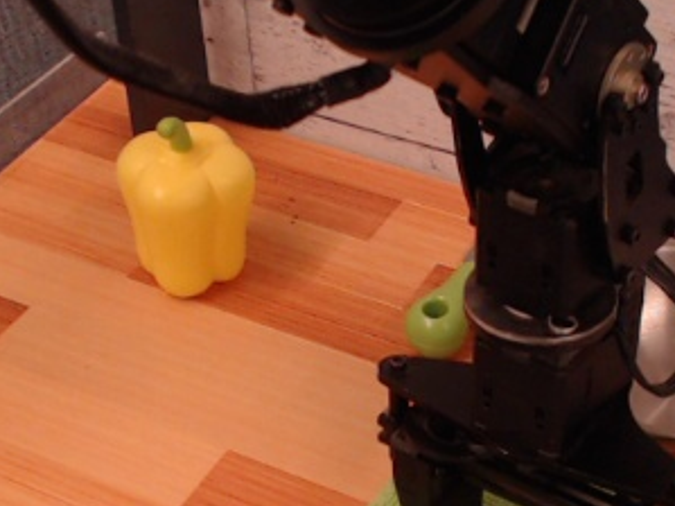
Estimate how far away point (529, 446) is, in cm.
37.6
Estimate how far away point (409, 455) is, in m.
0.404
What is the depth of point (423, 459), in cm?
40.2
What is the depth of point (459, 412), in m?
0.392
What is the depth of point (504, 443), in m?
0.381
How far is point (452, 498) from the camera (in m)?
0.423
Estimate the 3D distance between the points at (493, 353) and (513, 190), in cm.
5.0
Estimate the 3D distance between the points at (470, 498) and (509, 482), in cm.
3.7
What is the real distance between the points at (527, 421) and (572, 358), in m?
0.025
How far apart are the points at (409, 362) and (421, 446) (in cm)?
2.6
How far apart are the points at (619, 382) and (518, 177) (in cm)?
8.0
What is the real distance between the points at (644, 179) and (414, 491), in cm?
12.7
